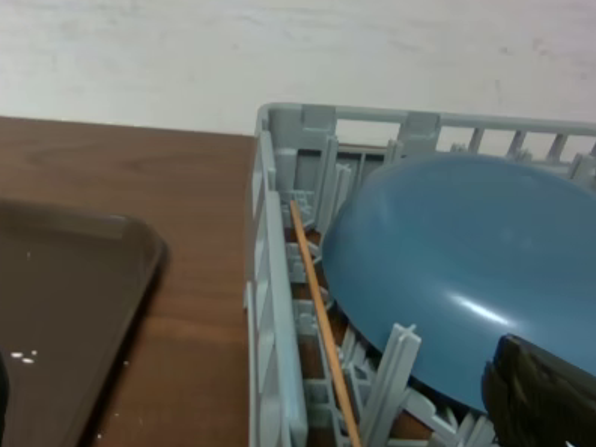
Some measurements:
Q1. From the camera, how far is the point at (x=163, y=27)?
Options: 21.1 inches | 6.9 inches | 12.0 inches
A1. 21.1 inches

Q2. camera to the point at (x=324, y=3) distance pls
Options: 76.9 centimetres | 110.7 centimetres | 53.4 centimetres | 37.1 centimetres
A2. 53.4 centimetres

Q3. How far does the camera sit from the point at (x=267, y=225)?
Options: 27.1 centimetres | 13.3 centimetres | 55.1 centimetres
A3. 27.1 centimetres

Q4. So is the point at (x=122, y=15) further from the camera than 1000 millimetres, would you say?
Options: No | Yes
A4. No

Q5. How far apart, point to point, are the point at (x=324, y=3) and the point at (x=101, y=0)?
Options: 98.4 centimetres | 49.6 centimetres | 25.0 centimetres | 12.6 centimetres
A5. 25.0 centimetres

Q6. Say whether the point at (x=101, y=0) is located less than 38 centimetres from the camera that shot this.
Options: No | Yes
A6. No

